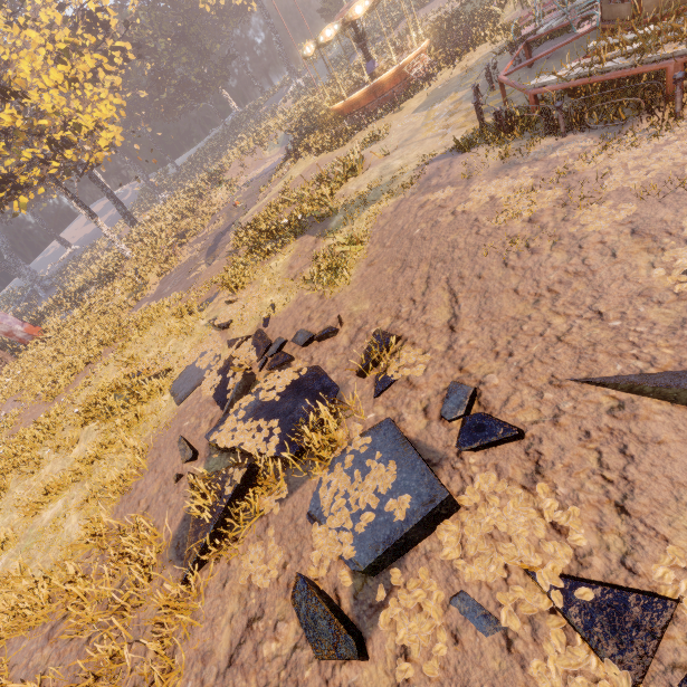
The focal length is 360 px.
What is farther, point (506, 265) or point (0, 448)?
point (0, 448)

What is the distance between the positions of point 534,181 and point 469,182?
1.82 meters

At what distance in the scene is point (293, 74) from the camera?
58.4 metres

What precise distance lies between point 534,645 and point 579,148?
324 inches

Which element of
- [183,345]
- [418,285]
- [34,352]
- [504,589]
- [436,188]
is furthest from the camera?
[34,352]

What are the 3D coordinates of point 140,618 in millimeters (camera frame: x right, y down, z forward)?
(-2942, 3974, 5215)

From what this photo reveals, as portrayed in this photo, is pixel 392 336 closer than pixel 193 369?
Yes

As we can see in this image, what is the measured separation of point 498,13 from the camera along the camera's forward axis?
22.8 metres

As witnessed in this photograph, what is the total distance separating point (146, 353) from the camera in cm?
1227

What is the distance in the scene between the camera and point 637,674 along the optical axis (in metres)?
2.52

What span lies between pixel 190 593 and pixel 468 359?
508 centimetres

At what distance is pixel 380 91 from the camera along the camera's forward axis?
76.3ft

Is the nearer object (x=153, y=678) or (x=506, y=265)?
(x=153, y=678)

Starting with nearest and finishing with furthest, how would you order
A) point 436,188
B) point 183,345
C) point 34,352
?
point 436,188 < point 183,345 < point 34,352

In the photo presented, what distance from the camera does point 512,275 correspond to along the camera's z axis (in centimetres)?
579

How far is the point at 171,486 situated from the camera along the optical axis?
23.0 feet

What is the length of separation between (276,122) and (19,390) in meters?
34.8

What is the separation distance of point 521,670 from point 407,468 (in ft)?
6.59

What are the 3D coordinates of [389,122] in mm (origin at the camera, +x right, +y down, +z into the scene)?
(2408, -11646, 18737)

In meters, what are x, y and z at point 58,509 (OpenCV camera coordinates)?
(-6.89, 4.02, 8.71)

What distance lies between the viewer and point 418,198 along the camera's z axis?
9.69 meters

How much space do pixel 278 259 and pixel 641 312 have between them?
10.2 meters

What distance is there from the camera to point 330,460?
5170mm
